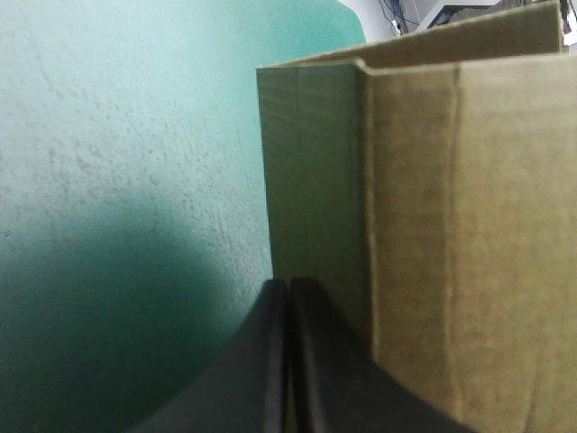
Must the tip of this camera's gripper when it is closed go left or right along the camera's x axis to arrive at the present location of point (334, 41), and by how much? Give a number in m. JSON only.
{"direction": "right", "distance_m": 0.085}

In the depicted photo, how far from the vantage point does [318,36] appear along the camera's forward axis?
72.1 cm

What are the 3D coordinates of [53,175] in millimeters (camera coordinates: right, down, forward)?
(-154, -13, 299)

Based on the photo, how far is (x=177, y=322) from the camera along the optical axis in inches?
13.34

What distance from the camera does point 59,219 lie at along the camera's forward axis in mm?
293

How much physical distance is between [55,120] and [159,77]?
116 mm

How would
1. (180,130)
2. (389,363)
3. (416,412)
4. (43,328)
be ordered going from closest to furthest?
(416,412)
(389,363)
(43,328)
(180,130)

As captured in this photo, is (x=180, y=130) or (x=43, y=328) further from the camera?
(x=180, y=130)

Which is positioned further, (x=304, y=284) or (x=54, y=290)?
(x=54, y=290)

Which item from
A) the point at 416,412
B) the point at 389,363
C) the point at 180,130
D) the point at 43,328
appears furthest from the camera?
the point at 180,130

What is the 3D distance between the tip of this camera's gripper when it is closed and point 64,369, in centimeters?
21.0

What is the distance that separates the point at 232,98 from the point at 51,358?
30.6 centimetres

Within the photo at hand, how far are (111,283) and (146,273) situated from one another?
0.03 meters

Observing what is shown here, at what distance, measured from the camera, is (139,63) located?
391 mm

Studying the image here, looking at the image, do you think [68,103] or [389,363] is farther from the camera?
[68,103]

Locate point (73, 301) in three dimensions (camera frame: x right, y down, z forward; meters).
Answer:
(-0.133, 0.068, 0.283)

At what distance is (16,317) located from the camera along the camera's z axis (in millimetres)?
256

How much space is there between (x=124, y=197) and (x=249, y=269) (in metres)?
0.14

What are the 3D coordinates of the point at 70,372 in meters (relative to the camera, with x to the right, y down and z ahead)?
(-0.128, 0.106, 0.269)

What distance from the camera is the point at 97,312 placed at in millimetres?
294

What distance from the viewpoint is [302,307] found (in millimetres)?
98

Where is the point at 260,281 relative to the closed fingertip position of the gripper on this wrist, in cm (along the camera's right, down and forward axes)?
(-2.5, 5.2, 30.6)

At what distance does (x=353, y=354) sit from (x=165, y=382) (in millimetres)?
276

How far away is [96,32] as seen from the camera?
365 mm

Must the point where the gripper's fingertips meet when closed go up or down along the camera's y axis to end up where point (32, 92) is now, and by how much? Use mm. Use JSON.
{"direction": "up", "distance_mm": 101}

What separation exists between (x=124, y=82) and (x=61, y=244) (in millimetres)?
150

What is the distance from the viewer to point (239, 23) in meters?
0.54
